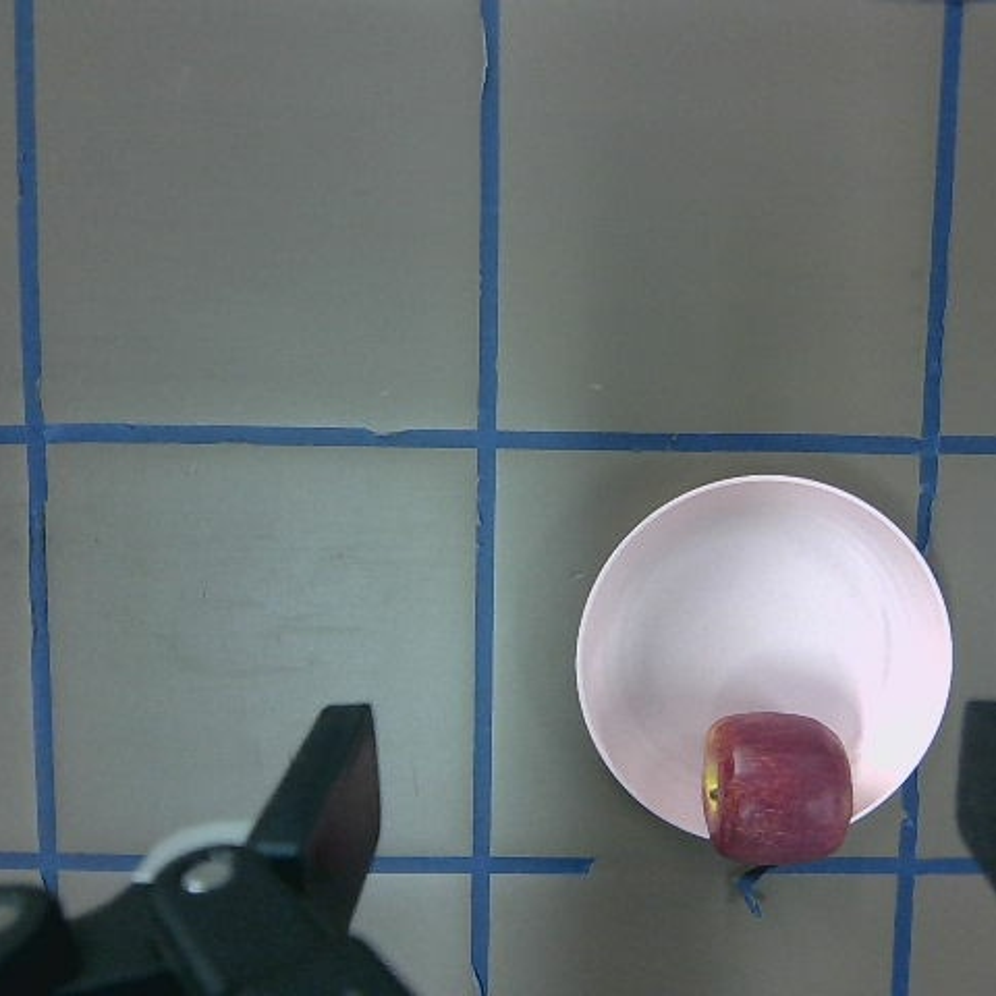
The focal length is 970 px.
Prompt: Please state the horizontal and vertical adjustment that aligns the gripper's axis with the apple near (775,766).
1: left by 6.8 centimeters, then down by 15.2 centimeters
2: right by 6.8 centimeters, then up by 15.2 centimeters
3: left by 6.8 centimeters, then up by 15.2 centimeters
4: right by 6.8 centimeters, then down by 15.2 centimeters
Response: 4

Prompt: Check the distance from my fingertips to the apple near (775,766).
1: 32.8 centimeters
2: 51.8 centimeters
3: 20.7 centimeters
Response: 1

